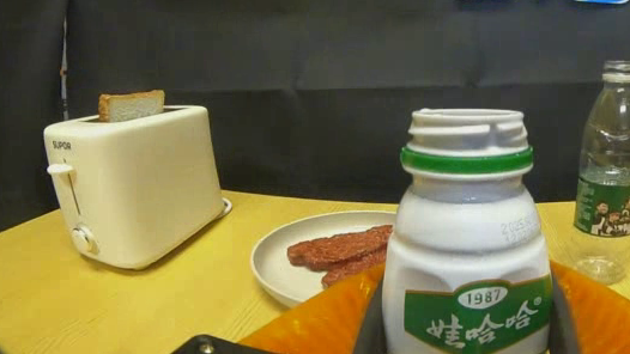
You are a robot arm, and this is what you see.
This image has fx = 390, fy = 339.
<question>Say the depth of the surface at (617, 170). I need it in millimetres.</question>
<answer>Approximately 202 millimeters</answer>
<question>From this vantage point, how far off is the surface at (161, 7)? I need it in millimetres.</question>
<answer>Approximately 652 millimeters</answer>
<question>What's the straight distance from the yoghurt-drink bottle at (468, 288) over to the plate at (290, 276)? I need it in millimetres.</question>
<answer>Approximately 215 millimeters</answer>
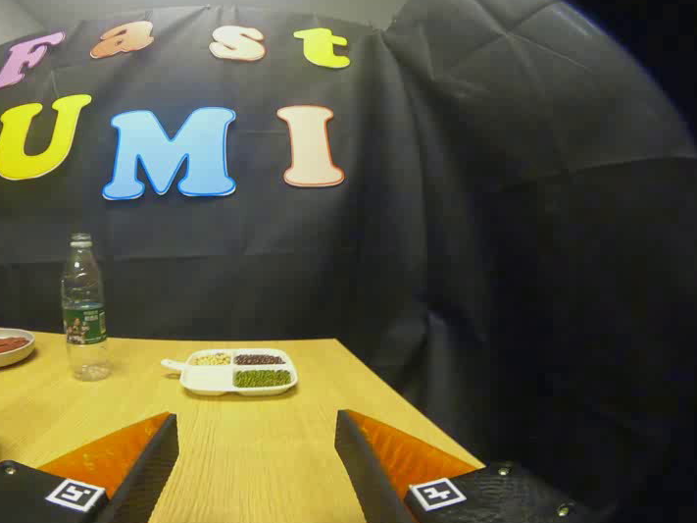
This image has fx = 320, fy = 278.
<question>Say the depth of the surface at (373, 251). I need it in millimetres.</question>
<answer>Approximately 858 millimeters</answer>
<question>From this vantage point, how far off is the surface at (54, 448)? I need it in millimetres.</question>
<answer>Approximately 143 millimeters</answer>
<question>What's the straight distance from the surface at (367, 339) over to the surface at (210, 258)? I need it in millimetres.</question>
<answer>Approximately 481 millimeters</answer>
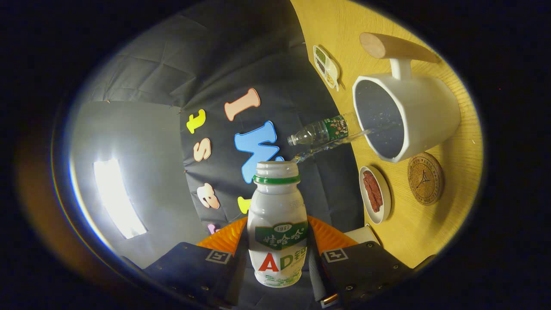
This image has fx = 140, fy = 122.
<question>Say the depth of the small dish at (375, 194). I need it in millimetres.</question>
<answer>Approximately 276 millimeters</answer>
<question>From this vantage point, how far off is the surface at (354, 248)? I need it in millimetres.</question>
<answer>Approximately 60 millimeters</answer>
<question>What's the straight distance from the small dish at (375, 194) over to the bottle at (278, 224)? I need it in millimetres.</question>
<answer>Approximately 300 millimeters</answer>
